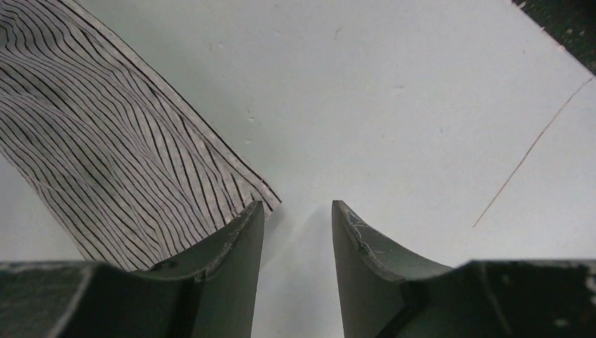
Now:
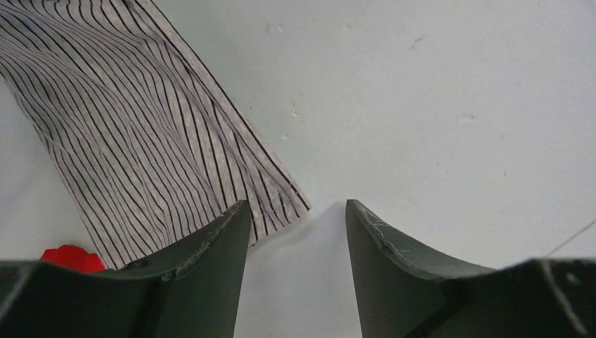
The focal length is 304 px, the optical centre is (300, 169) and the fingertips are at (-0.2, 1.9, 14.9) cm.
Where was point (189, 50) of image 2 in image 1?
[154, 73]
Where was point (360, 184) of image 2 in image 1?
[323, 169]
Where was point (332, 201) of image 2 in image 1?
[303, 190]
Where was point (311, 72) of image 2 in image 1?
[257, 78]
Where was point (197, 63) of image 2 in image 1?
[163, 84]
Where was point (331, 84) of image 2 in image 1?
[276, 85]
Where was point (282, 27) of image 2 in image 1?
[223, 44]
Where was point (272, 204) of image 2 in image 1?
[244, 204]
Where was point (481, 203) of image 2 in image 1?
[428, 162]
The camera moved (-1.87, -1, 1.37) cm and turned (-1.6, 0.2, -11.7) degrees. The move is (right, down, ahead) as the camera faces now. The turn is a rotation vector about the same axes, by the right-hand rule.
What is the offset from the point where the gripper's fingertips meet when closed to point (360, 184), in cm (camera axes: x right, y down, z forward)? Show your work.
Same point in image 1: (323, 169)
Lens distortion: small
Without the rotation = (323, 169) rotated by (1.6, -0.2, 11.7) degrees = (322, 165)
Shift in x = 322 - 360 = -38 px
Pixels from centre = 322 - 300 = 22 px
Depth = (focal length * move right - pixels from centre * move ahead) / shift = (304 * (-1.87) - 22 * 1.37) / (-38) = (-568.48 - 30.14) / (-38) = -598.62 / (-38) = 15.8 cm
Right of the camera = (x - centre x) * depth / focal length = (360 - 300) * 15.8 / 304 = 3.1 cm
Down from the camera = (y - centre y) * depth / focal length = (184 - 169) * 15.8 / 304 = 0.8 cm
Offset = (right, down, depth) - fingertips = (3.1, 0.8, 15.8) - (-0.2, 1.9, 14.9) = (3.3, -1.1, 0.9) cm
Between the fingers? maybe
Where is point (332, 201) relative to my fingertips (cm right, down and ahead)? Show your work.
Same point in image 1: (303, 190)
Lens distortion: small
Without the rotation = (303, 190) rotated by (1.6, -0.2, 11.7) degrees = (298, 182)
Shift in x = 298 - 332 = -34 px
Pixels from centre = 298 - 300 = -2 px
Depth = (focal length * move right - pixels from centre * move ahead) / shift = (304 * (-1.87) - (-2) * 1.37) / (-34) = (-568.48 - (-2.74)) / (-34) = -565.74 / (-34) = 16.6 cm
Right of the camera = (x - centre x) * depth / focal length = (332 - 300) * 16.6 / 304 = 1.7 cm
Down from the camera = (y - centre y) * depth / focal length = (201 - 169) * 16.6 / 304 = 1.7 cm
Offset = (right, down, depth) - fingertips = (1.7, 1.7, 16.6) - (-0.2, 1.9, 14.9) = (1.9, -0.2, 1.7) cm
Between the fingers? maybe
